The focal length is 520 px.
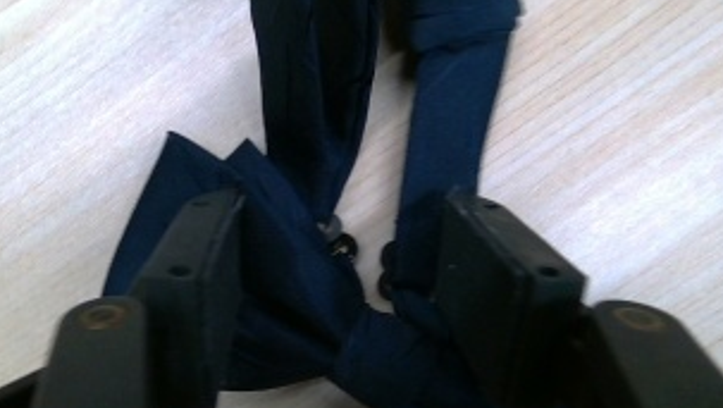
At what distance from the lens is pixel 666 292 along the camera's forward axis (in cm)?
11.9

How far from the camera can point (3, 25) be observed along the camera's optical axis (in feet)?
0.347

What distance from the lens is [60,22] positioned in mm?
107

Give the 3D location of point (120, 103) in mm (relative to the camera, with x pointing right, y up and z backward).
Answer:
(-52, 22, -108)

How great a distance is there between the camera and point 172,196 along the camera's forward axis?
98 mm

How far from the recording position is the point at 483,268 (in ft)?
0.268

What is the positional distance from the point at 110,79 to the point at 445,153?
7.2 centimetres

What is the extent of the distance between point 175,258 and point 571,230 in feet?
0.280

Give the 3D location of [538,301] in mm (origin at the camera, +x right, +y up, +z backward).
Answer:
(24, -13, -73)

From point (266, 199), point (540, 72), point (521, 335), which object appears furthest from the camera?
point (540, 72)

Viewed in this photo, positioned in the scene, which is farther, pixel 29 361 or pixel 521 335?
pixel 29 361

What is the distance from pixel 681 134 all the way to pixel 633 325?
6.8 centimetres

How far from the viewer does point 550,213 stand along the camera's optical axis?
0.384ft

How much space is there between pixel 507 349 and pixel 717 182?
77mm

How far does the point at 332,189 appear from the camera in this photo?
0.325 ft

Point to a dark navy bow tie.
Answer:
(301, 258)

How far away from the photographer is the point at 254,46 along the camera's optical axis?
0.111 meters
